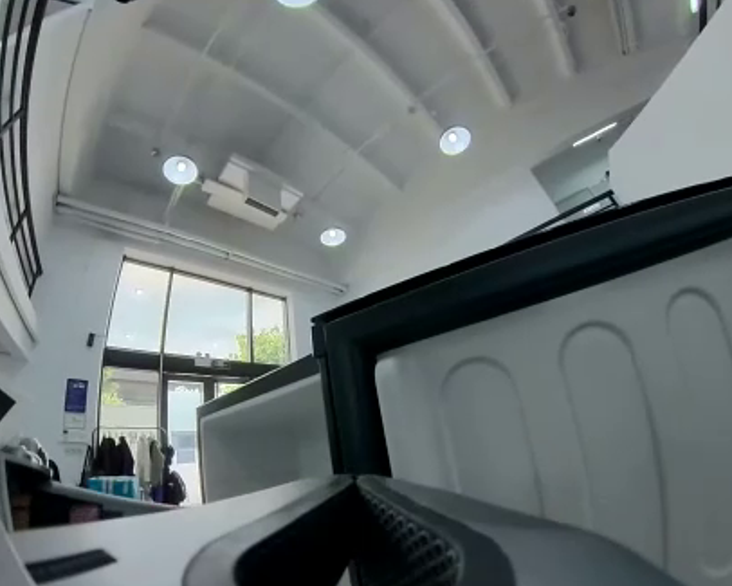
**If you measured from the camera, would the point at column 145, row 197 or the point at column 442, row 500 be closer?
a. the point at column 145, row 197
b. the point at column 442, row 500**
b

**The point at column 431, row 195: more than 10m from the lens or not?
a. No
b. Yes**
a

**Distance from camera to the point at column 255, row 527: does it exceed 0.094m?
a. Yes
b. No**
b

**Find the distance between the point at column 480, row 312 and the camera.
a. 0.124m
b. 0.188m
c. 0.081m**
a

